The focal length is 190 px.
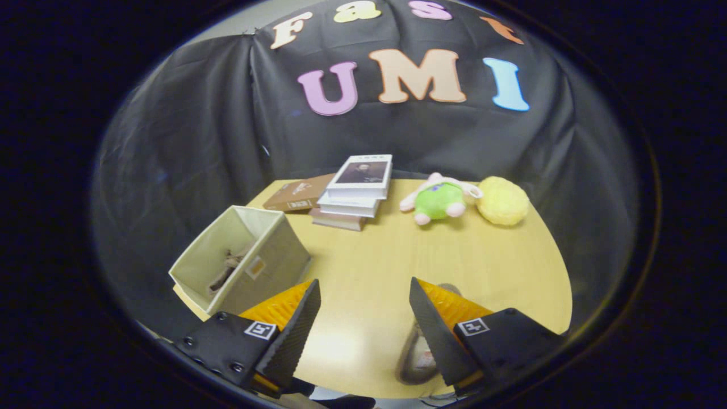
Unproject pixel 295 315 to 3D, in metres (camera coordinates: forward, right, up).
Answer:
(0.085, -0.042, -0.068)

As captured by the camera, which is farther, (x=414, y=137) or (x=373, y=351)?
(x=414, y=137)

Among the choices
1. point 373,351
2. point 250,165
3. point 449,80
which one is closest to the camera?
point 373,351

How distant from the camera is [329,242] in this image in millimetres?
492

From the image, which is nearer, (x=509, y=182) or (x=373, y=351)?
(x=373, y=351)

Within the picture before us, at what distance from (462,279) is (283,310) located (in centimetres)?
37.4

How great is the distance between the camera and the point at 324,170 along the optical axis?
102.8 cm

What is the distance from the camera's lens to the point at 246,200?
92.5 centimetres

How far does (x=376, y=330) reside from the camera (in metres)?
0.277

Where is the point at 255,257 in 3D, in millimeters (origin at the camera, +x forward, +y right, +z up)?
(256, -184, -84)

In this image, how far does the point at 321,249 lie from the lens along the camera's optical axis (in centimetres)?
47.6

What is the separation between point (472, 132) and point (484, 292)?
0.706 m

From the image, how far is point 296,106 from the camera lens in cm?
79.7

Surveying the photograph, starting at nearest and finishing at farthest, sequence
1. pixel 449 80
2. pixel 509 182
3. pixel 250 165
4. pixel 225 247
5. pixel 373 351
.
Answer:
pixel 373 351 → pixel 225 247 → pixel 509 182 → pixel 449 80 → pixel 250 165

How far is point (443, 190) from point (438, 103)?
0.500 metres

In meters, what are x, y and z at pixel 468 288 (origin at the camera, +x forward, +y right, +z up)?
(0.319, 0.210, -0.185)

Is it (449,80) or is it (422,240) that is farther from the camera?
(449,80)

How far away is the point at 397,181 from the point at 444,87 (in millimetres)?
524

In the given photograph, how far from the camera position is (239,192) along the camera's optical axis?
872mm

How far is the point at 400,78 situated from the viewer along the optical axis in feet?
1.915

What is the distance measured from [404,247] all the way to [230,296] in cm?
39.1

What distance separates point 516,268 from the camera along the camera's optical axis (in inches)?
12.53

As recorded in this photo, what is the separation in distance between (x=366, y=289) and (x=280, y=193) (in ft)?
1.852
